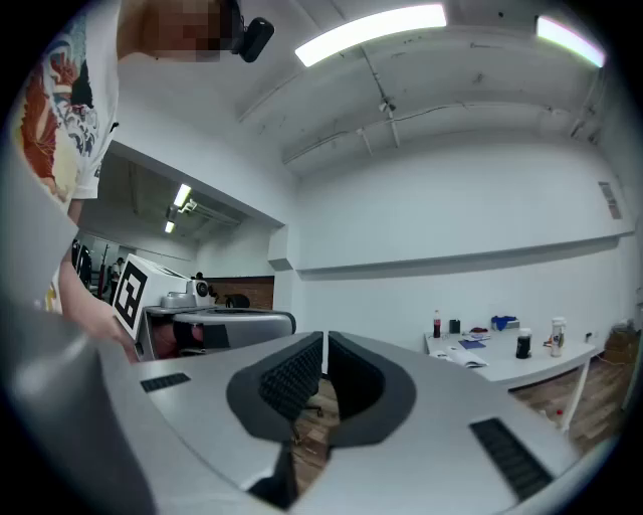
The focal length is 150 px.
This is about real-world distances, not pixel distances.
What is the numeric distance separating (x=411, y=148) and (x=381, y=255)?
157.0 centimetres

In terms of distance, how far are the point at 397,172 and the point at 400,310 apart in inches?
65.90

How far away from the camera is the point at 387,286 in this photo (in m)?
1.638

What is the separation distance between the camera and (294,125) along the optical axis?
1.746 metres

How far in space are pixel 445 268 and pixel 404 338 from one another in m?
0.865

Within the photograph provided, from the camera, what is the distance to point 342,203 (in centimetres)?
200.9

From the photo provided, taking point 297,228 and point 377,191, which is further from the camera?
point 297,228

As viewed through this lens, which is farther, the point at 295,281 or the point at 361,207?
the point at 295,281

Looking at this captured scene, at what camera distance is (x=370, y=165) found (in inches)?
75.12

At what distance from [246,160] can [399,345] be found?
2.906 metres

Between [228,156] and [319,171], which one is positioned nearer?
[228,156]

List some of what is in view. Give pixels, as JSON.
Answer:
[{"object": "book", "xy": [463, 357]}]

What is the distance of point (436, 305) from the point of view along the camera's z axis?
4.334 ft

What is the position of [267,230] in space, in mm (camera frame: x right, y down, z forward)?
(-1130, -535, 2865)

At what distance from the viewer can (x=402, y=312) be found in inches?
58.53

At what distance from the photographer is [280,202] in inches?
85.64

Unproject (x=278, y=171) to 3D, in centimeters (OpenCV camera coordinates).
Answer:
(-73.3, -137.3, 216.5)

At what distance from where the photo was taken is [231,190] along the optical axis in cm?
151.4
